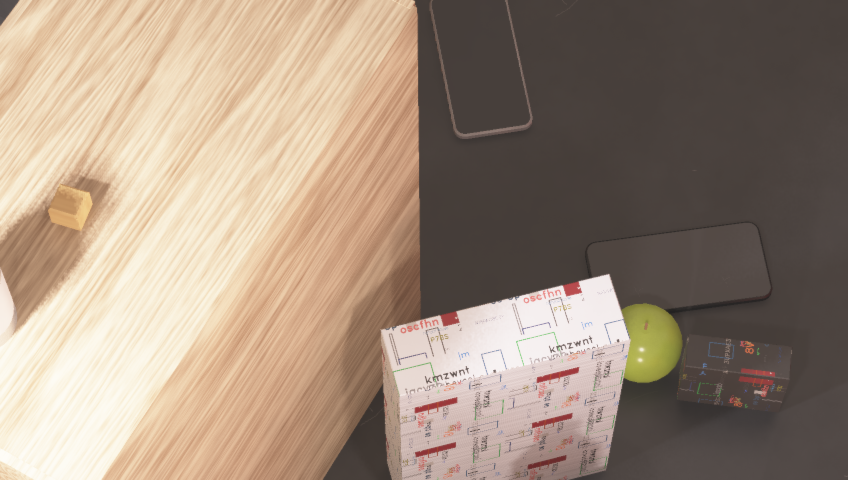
- the phone located at (685, 267) to the surface at (30, 291) dist: 0.77 meters
- Euclidean distance the block located at (70, 207) to the box located at (507, 387): 0.43 meters
- camera-nearest of the phone located at (685, 267) and the box located at (507, 387): the box
